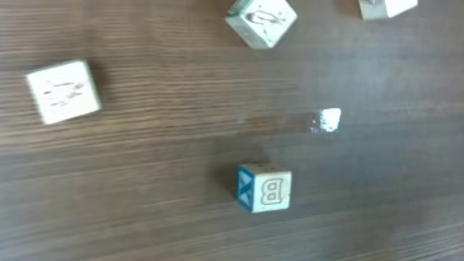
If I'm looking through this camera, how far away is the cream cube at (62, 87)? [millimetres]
232
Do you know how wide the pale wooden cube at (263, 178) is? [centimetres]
3.9
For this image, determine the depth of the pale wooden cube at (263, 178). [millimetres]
295
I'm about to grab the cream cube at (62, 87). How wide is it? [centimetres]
3.2
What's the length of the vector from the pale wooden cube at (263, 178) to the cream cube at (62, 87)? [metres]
0.145
